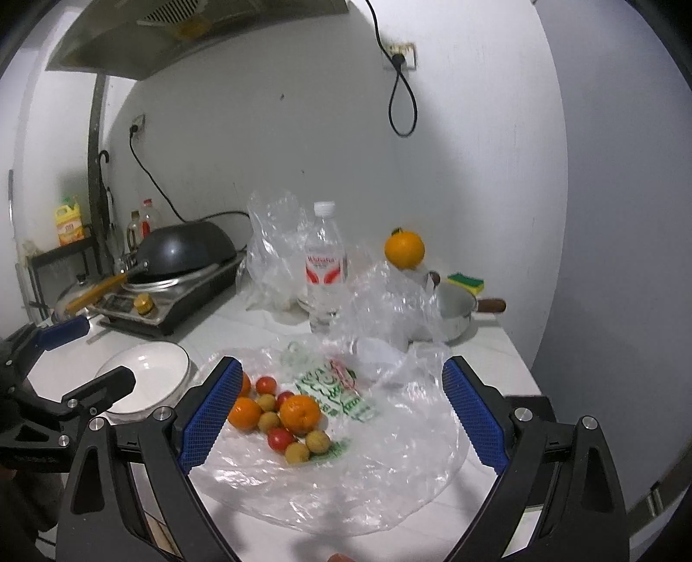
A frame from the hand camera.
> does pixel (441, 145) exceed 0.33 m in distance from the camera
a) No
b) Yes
b) Yes
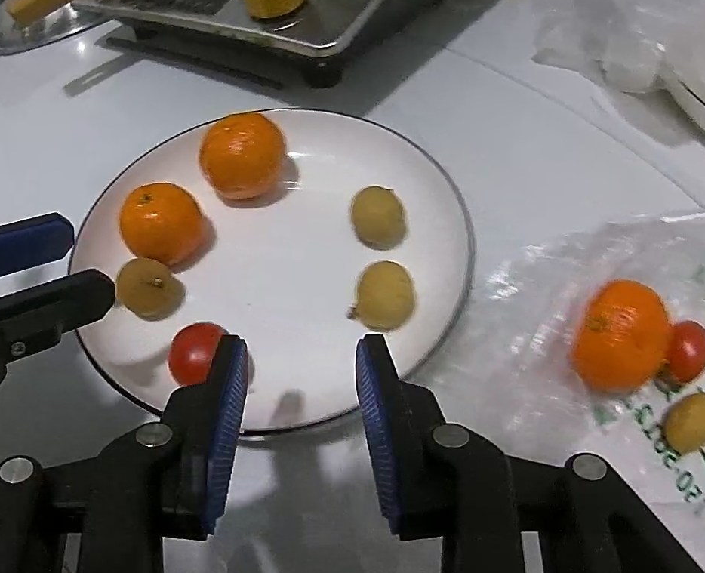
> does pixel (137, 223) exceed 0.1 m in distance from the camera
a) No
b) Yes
b) Yes
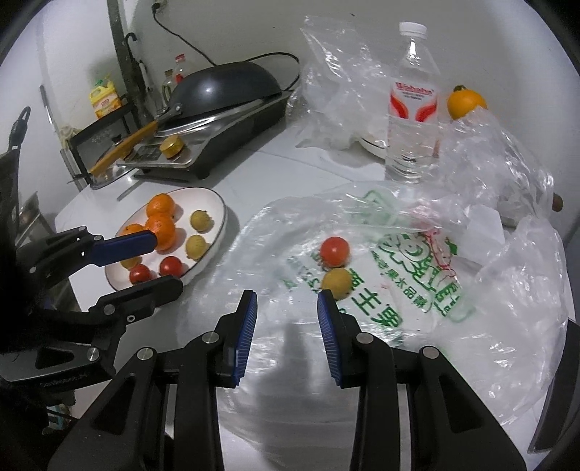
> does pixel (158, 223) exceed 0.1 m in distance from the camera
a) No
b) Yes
b) Yes
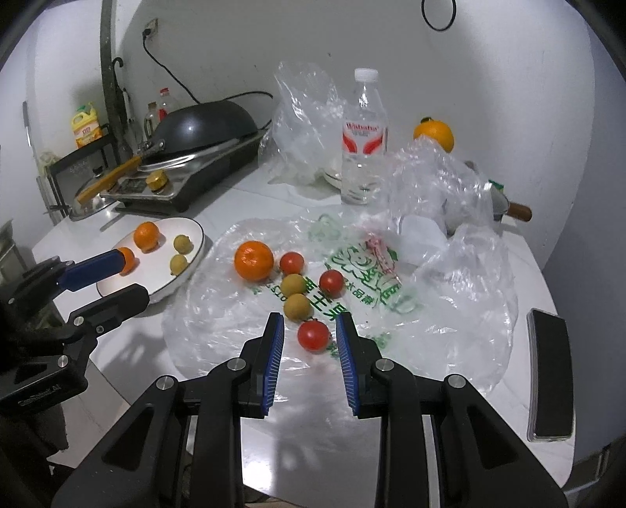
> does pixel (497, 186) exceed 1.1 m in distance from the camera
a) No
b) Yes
a) No
